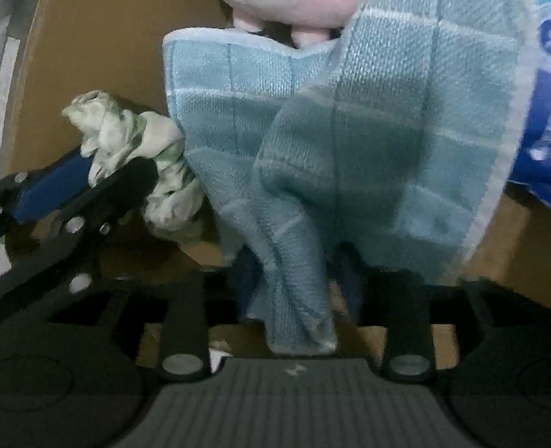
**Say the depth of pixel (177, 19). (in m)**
~0.176 m

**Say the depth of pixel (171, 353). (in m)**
~0.066 m

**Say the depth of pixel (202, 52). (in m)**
~0.145 m

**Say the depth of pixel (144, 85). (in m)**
~0.179 m

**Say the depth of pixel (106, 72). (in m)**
~0.159 m

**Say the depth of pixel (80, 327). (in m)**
~0.069 m

